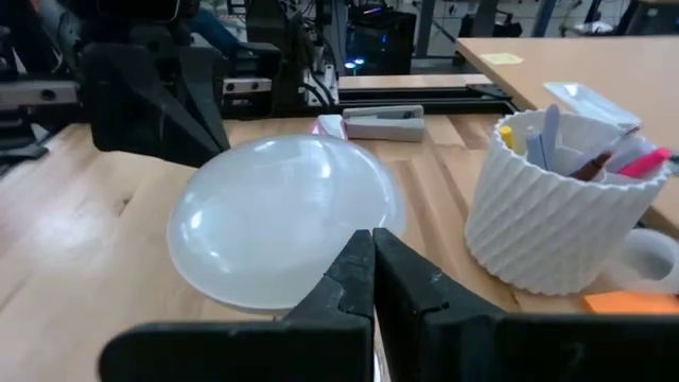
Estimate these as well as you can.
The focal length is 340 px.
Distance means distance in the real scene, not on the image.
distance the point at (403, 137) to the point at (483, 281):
10 inches
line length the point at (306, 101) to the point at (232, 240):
19 inches
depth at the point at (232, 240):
5 inches
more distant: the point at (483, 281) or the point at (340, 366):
The point at (483, 281)
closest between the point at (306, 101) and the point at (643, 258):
The point at (643, 258)
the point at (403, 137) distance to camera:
20 inches
